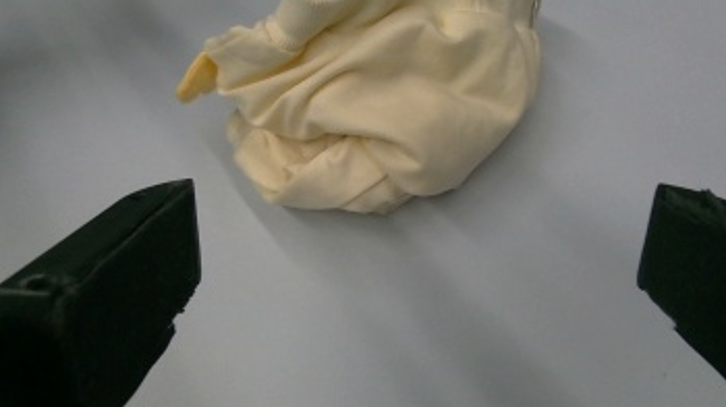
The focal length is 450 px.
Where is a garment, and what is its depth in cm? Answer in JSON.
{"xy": [391, 88], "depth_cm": 20.4}
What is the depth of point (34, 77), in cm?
34.8
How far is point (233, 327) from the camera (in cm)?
21.5
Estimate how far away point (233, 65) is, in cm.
21.4
